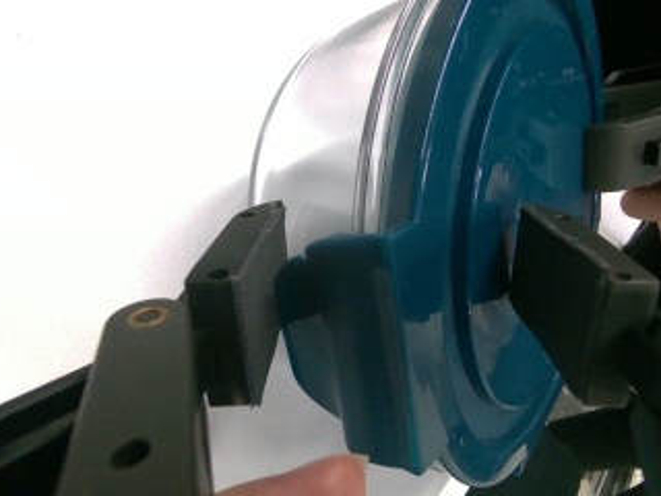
Prompt: Compute the depth of the dark blue lid at column 513, row 156 in camera coordinates. I need it in millimeters.
Response: Roughly 109mm.

Prompt: Pixel column 341, row 451 closer than 300mm to the lens? Yes or no?
Response: yes

Prompt: Tell me the distance from the viewpoint to pixel column 641, row 201. I need it in millimeters.
Response: Somewhere near 203mm.

Prompt: I'm wondering how far the dark blue lid at column 513, row 156 is from pixel column 463, row 56. I need it in millimeters.
Response: That's roughly 31mm.

Prompt: How far does the camera sit from pixel column 463, row 56 (millimeters)?
Response: Looks like 89mm.

Prompt: How far back from pixel column 507, row 172 is pixel column 174, row 122 along the optical axis (millimeters)?
Response: Just about 60mm.

